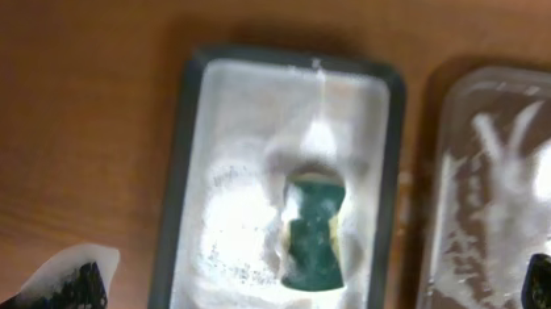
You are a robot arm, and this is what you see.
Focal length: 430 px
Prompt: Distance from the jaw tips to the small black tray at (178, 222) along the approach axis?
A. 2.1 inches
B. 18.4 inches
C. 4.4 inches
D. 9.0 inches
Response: D. 9.0 inches

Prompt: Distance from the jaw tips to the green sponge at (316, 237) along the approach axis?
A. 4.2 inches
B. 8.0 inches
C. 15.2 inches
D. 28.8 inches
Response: B. 8.0 inches

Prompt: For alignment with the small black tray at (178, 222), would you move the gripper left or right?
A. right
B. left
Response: B. left

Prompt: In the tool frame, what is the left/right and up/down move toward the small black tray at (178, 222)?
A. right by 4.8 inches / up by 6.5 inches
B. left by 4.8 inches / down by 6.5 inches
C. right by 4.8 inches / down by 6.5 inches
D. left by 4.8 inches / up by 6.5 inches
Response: B. left by 4.8 inches / down by 6.5 inches

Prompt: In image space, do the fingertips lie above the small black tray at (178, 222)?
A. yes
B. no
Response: B. no

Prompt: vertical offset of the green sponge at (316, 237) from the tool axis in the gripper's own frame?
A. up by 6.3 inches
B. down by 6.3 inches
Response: B. down by 6.3 inches

